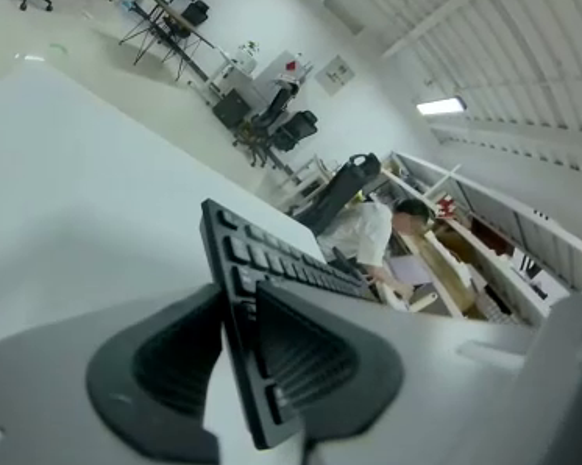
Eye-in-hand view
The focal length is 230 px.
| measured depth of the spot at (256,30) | 314 centimeters |
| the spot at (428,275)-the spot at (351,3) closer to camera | The spot at (428,275) |
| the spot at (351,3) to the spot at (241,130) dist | 285 centimeters |
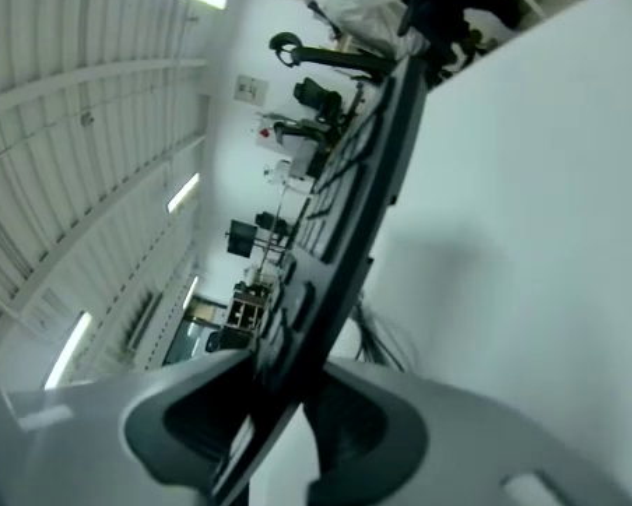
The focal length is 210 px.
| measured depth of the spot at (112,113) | 137 centimeters |
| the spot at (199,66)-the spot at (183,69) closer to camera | The spot at (183,69) |
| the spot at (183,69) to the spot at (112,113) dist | 161 centimeters |
